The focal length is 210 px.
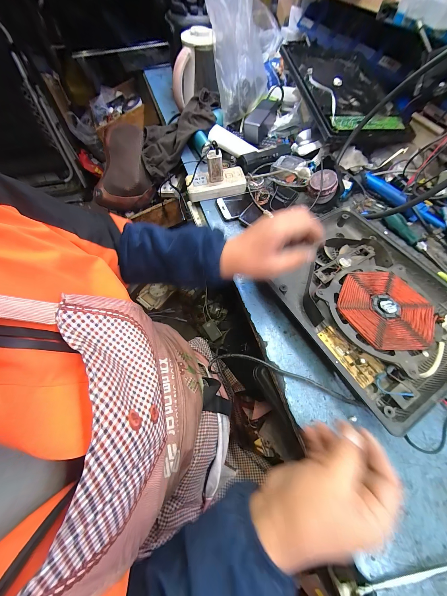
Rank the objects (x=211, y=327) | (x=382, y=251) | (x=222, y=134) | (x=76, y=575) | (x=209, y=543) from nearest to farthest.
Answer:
(x=76, y=575) < (x=209, y=543) < (x=382, y=251) < (x=222, y=134) < (x=211, y=327)

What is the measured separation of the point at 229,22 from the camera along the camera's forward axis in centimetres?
51.2

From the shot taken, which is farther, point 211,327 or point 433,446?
point 211,327

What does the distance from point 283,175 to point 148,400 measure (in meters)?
0.611

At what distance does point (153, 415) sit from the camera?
202mm

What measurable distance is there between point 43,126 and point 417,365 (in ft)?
7.231

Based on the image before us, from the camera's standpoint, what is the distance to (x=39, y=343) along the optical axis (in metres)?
0.169

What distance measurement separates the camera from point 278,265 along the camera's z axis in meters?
0.287

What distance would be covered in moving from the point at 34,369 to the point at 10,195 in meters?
0.173

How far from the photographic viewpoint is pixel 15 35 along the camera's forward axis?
1.151 meters

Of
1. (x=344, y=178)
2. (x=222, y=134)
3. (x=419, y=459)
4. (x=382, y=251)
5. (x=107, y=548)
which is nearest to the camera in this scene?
(x=107, y=548)

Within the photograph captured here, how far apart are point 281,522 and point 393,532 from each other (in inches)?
7.58

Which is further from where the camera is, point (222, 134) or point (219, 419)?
point (222, 134)

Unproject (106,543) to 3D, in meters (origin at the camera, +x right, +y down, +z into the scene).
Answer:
(-0.095, 0.199, 0.171)

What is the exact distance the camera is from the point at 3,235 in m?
0.177

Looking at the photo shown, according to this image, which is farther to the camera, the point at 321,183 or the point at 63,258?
the point at 321,183

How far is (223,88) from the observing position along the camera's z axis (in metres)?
0.612

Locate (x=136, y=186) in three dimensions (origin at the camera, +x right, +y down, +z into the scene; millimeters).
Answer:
(-271, -346, 653)

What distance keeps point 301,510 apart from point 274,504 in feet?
0.087

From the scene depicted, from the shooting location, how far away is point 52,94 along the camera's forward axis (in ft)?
4.471

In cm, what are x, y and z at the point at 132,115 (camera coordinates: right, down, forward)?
(-46.3, -92.6, 106.6)

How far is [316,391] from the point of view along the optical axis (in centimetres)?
33.2

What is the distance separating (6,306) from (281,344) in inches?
13.66
